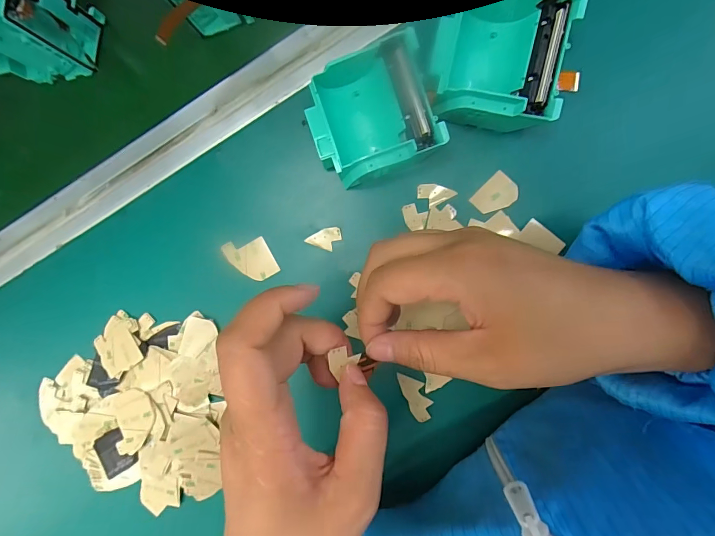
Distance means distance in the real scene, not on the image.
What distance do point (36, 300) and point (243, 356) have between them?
27.0 centimetres

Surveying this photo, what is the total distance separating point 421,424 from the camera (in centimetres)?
28.5

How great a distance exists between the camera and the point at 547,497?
0.571 feet

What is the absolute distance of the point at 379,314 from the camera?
192 mm

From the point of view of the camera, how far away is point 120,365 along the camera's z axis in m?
0.298

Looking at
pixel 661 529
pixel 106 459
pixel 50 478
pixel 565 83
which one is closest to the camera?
pixel 661 529

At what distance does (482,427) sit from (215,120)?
29.5 centimetres

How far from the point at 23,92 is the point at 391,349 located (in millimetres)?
356

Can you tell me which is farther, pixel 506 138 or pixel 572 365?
pixel 506 138

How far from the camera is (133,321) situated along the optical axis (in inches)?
11.94

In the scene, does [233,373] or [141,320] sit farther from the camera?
[141,320]

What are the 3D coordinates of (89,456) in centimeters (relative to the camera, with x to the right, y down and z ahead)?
(-21.0, 14.7, 30.6)

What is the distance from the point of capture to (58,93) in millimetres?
314

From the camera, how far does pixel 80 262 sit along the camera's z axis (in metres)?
0.315

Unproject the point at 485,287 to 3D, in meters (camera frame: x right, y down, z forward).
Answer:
(0.052, 0.008, 0.159)

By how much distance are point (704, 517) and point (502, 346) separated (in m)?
0.091

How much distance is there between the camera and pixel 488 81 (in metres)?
0.258

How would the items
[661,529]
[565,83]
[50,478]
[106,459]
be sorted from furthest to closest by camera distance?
[50,478]
[106,459]
[565,83]
[661,529]

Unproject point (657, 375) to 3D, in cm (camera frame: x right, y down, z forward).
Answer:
(13.8, 5.0, 18.0)

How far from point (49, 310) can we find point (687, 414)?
1.378ft

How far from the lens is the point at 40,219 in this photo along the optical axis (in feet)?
1.005

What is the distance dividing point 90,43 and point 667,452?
44.5 centimetres

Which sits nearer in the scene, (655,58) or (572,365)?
(572,365)
